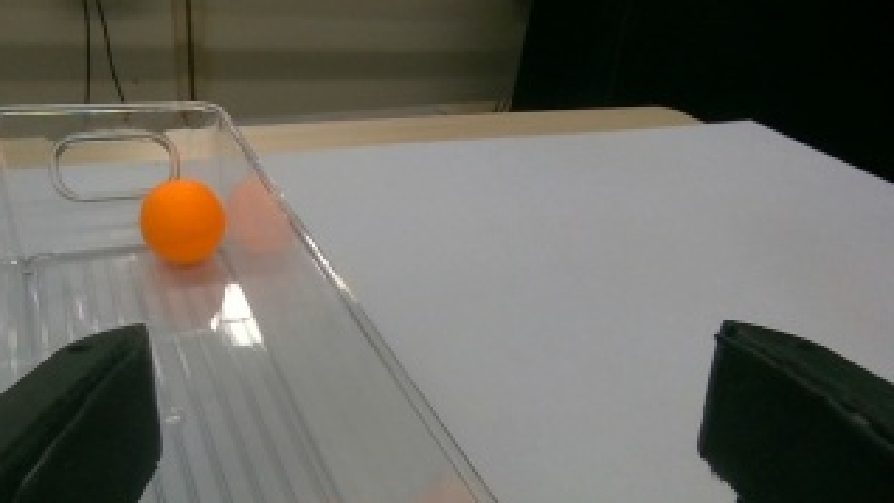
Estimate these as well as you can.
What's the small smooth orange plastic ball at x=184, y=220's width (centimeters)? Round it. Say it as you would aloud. four centimetres
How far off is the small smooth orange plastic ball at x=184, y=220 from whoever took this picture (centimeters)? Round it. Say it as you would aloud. twenty-eight centimetres
